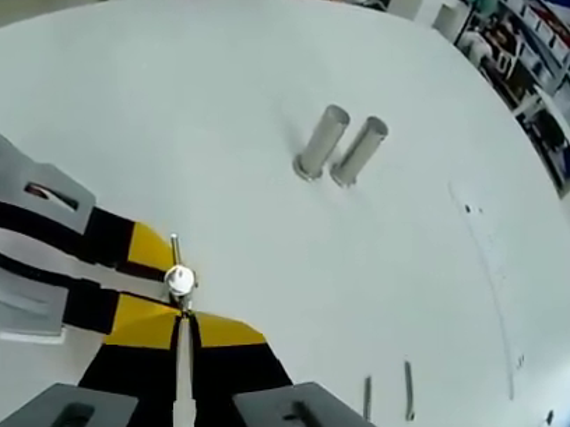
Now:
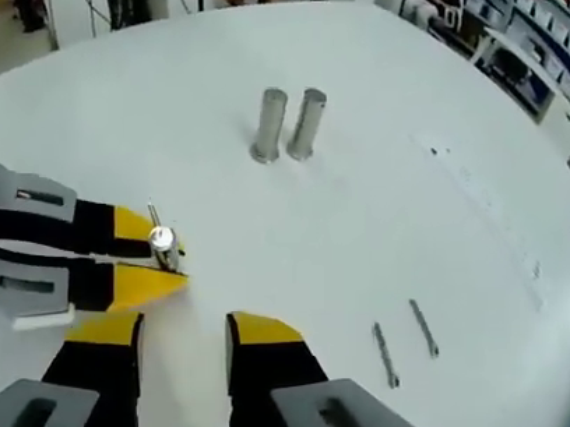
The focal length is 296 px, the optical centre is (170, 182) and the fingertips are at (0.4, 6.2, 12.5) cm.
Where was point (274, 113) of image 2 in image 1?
[331, 132]
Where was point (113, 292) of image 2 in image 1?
[113, 322]
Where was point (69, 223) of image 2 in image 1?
[79, 235]
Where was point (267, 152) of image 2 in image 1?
[311, 170]
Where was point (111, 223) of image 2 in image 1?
[126, 243]
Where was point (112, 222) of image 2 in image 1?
[128, 242]
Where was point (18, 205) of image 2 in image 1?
[25, 202]
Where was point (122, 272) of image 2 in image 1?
[126, 303]
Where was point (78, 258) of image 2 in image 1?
[82, 280]
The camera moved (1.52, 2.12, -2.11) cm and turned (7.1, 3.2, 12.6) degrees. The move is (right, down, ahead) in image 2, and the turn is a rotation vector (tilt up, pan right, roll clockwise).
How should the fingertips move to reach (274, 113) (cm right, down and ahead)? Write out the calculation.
In image 1: (331, 132)
Lens distortion: too large to triangulate
Estimated depth ≈ 21.6 cm
Right of the camera ≈ 8.1 cm
Down from the camera ≈ -5.4 cm
Offset = (right, down, depth) − fingertips = (8.1, -5.4, 21.6) − (0.4, 6.2, 12.5) = (7.7, -11.6, 9.1) cm
Between the fingers? no
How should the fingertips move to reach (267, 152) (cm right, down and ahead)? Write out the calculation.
In image 1: (311, 170)
Lens distortion: large, but it mostly cancels out here
With the camera's turn undone = (311, 170) rotated by (-7.1, -3.2, -12.6) degrees = (289, 178)
Disparity in y = 178 − 152 = 26 px
Pixels from centre = 178 − 182 = -4 px
Depth = (focal length × move down − pixels from centre × move ahead) ÷ disparity = (296 × 2.12 − (-4) × (-2.11)) ÷ 26 = (627.52 − 8.44) ÷ 26 = 619.08 ÷ 26 = 23.8 cm
Right of the camera ≈ 8.1 cm
Down from the camera ≈ -2.5 cm
Offset = (right, down, depth) − fingertips = (8.1, -2.5, 23.8) − (0.4, 6.2, 12.5) = (7.7, -8.7, 11.3) cm
Between the fingers? no
